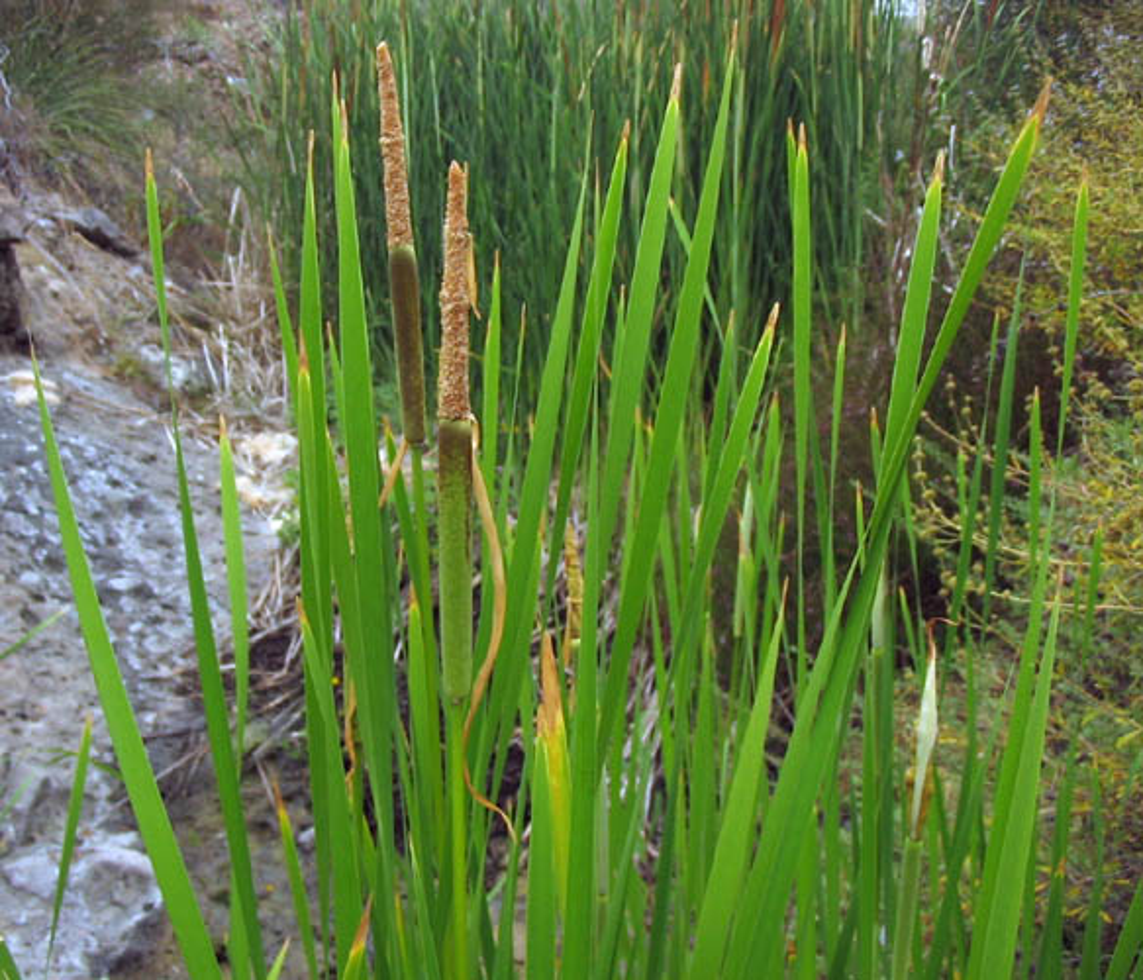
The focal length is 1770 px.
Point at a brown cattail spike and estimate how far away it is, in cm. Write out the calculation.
Location: (455, 304)
Endpoints: (453, 418), (457, 163)
Size in the image = √((457 - 453)² + (418 - 163)²) = 255 px
True size ≈ 17.9 cm
Distance = focal length · true size / size in the image = 1770 · 17.9 / 255 = 124.2 cm
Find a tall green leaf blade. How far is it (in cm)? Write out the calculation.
Location: (665, 426)
Endpoints: (600, 755), (730, 61)
Size in the image = √((730 - 600)² + (755 - 61)²) = 706 px
True size ≈ 54.7 cm
Distance = focal length · true size / size in the image = 1770 · 54.7 / 706 = 137.1 cm
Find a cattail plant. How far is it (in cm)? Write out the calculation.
Location: (400, 259)
Endpoints: (385, 44), (416, 443)
Size in the image = √((416 - 385)² + (443 - 44)²) = 400 px
True size ≈ 29.4 cm
Distance = focal length · true size / size in the image = 1770 · 29.4 / 400 = 130.1 cm
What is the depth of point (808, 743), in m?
1.388
